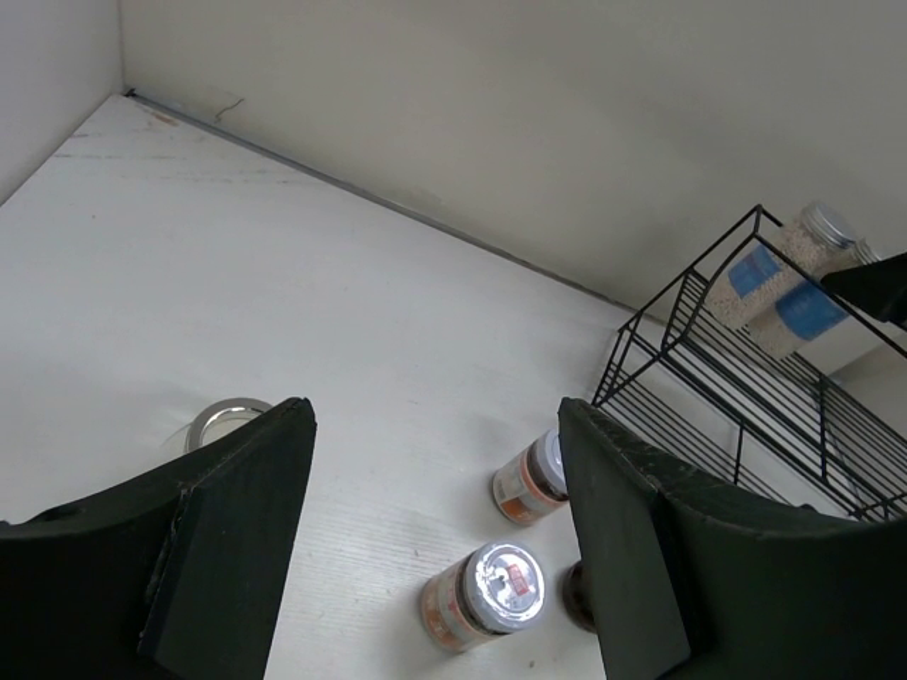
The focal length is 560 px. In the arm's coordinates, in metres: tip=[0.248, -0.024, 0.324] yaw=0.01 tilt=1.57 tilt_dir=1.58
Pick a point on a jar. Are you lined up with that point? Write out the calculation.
Jar: at (486, 598)
Spot straight below the gripper: (247, 641)
Offset right in the picture ≈ 0.136 m
Offset up in the picture ≈ 0.021 m
Picture right, in the arm's axes = (cos(yaw), sin(yaw)) = (cos(0.01), sin(0.01)) = (1.000, 0.010)
Picture up, in the arm's axes = (-sin(yaw), cos(yaw)) = (-0.010, 1.000)
Move = offset right · picture right + offset up · picture up = 0.136 · (1.000, 0.010) + 0.021 · (-0.010, 1.000) = (0.136, 0.022) m
New position = tip + move = (0.248, -0.024) + (0.136, 0.022) = (0.384, -0.002) m
Length of the move = √(0.136² + 0.022²) = 0.138 m
Lined up (within 0.02 m)? 0.138 ≥ 0.02, so no
